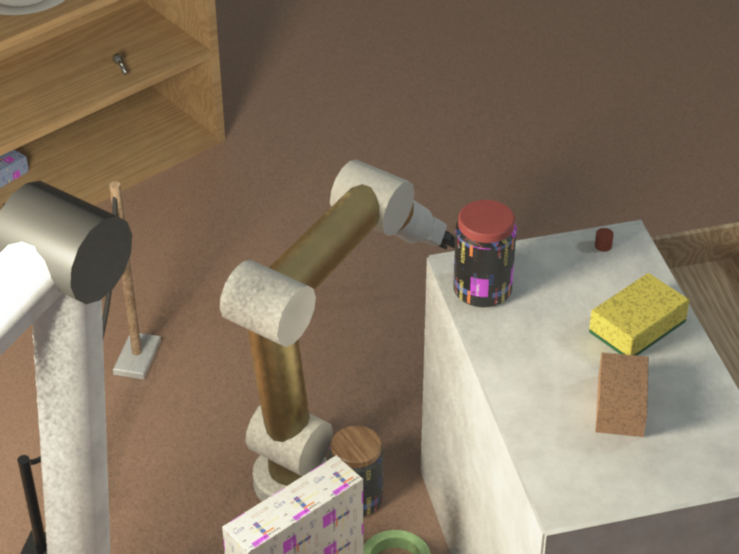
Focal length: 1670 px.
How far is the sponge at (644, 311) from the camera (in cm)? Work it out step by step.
Actual size ≈ 12.1 cm
Edges: (602, 341), (675, 290)
Size in pixels = √((675 - 602)² + (341 - 290)²) = 89 px
Distance from the camera = focal length × actual size / size in pixels = 1670 × 12.1 / 89 = 227.0 cm
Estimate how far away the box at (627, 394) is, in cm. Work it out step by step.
Actual size ≈ 6.1 cm
Edges: (598, 393), (647, 396)
Size in pixels = √((647 - 598)² + (396 - 393)²) = 49 px
Distance from the camera = focal length × actual size / size in pixels = 1670 × 6.1 / 49 = 207.9 cm
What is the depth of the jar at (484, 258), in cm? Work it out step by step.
Actual size ≈ 14.4 cm
Edges: (482, 307), (487, 200)
Size in pixels = √((487 - 482)² + (307 - 200)²) = 107 px
Distance from the camera = focal length × actual size / size in pixels = 1670 × 14.4 / 107 = 224.7 cm
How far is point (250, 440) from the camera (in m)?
2.511
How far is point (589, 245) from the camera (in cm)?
233.7
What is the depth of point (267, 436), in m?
2.493
